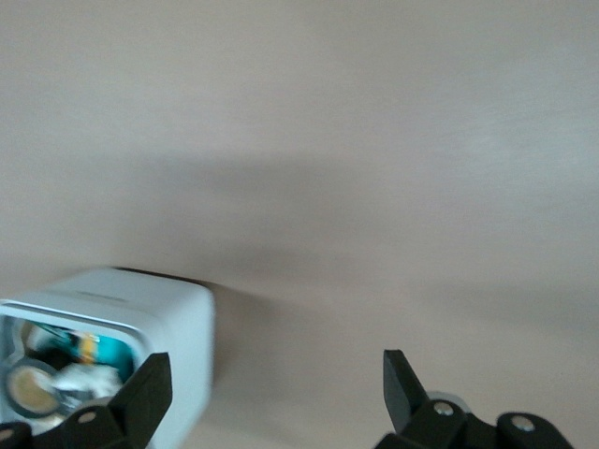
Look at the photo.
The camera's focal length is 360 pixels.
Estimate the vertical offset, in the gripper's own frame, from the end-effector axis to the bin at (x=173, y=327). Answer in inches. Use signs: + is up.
-1.5
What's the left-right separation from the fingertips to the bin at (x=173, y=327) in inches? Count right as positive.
-3.6
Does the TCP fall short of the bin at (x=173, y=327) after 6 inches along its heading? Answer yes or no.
No.
